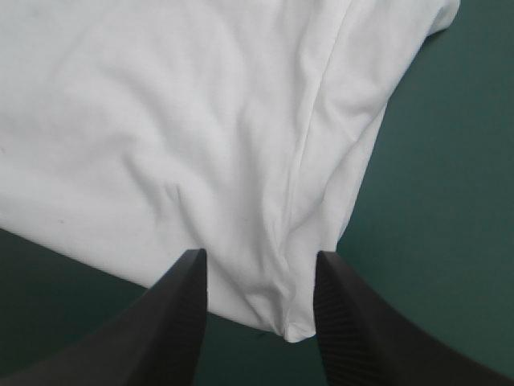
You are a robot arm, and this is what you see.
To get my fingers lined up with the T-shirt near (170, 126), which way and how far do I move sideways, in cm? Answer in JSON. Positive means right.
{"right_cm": -6.5}
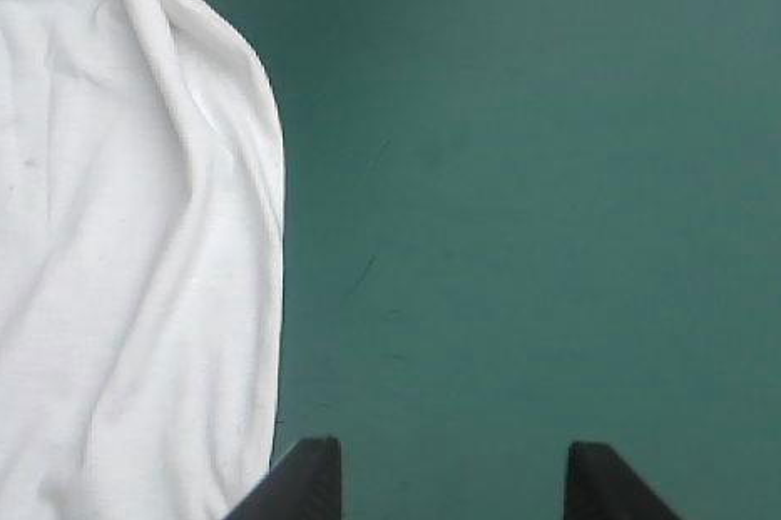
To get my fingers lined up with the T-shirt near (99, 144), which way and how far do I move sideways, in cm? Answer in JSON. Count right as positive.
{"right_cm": -16.5}
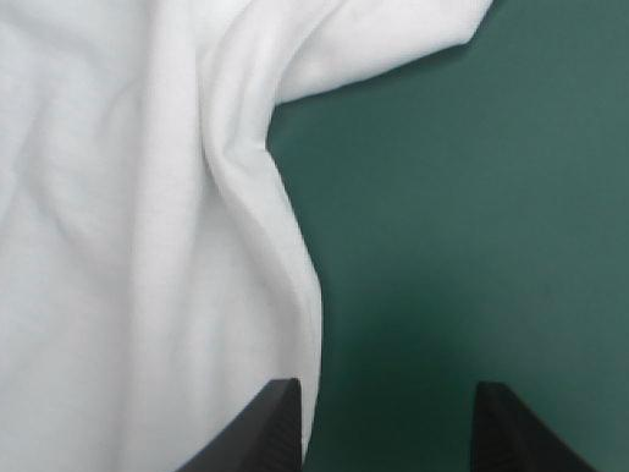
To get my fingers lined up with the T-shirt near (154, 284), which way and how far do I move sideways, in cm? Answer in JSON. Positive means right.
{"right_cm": -6.1}
